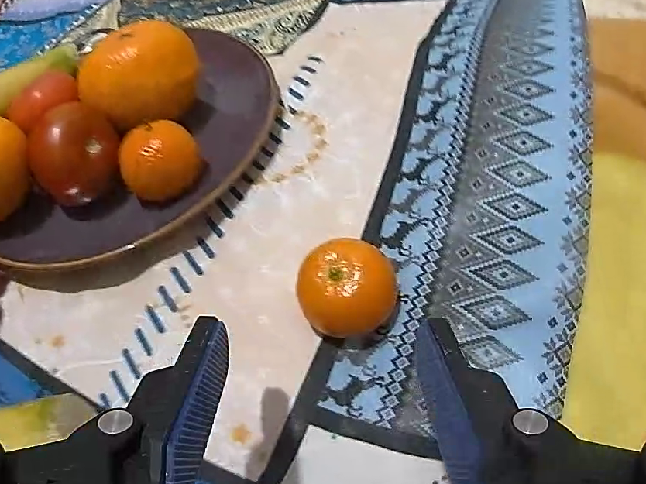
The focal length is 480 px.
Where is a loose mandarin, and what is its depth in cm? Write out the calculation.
Position in the image: (346, 287)
Edges: (339, 237), (353, 339)
Size in the image = √((353 - 339)² + (339 - 237)²) = 103 px
Actual size ≈ 3.5 cm
Depth = focal length × actual size / size in the image = 480 × 3.5 / 103 = 16.3 cm
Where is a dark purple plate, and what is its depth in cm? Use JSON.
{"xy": [240, 90], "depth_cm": 25.2}
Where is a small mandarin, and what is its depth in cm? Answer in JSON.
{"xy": [160, 159], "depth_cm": 19.9}
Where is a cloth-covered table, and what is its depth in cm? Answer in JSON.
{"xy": [488, 136], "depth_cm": 19.1}
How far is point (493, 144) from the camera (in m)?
0.19
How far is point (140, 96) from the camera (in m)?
0.22
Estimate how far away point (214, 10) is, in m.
0.32
